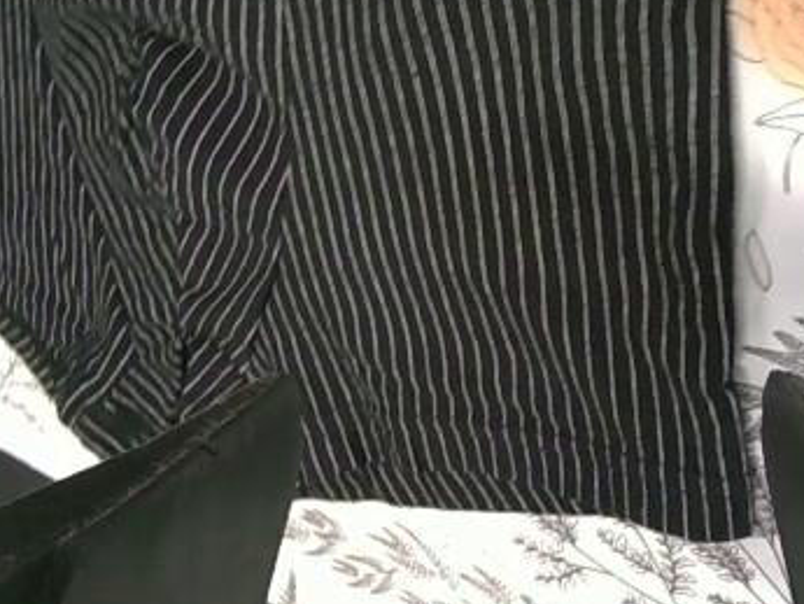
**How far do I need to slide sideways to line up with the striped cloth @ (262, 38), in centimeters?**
Roughly 6.7 cm to the left.

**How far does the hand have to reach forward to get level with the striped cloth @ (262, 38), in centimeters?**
Approx. 10.7 cm.

